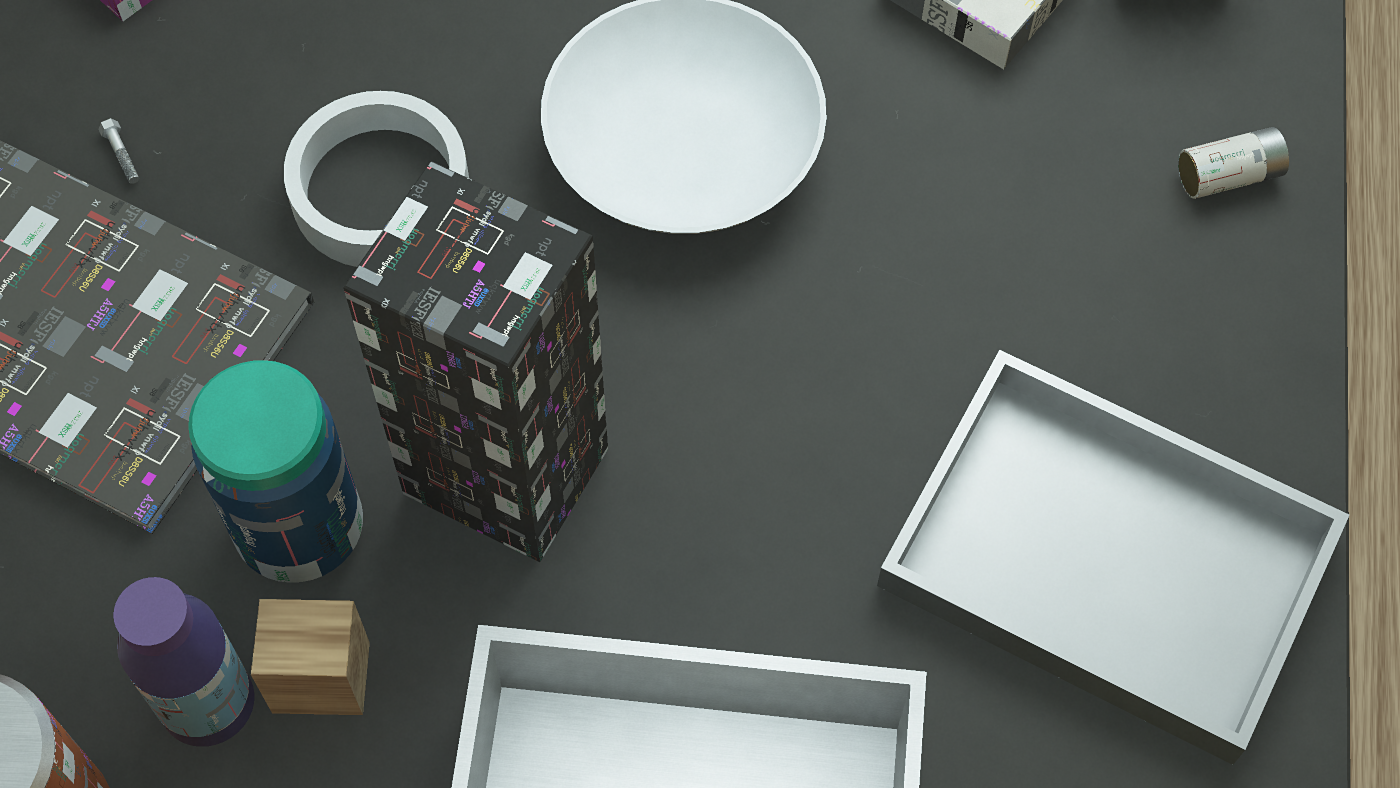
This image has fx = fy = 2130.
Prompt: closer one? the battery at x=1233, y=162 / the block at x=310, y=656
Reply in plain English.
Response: It looks like the block is nearer.

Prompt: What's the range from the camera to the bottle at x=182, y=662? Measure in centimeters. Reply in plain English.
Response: 89.3 centimetres.

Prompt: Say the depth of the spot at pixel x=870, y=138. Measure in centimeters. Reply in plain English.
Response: Roughly 112.3 centimetres from the viewpoint.

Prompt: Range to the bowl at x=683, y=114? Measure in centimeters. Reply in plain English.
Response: Roughly 112.4 centimetres from the viewpoint.

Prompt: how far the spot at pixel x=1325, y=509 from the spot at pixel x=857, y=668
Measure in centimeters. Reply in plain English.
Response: ~24.9 centimetres

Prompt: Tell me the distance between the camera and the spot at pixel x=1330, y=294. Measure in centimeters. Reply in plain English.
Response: Around 108.3 centimetres.

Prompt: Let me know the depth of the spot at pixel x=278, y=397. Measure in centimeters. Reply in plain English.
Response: 91.8 centimetres from the camera.

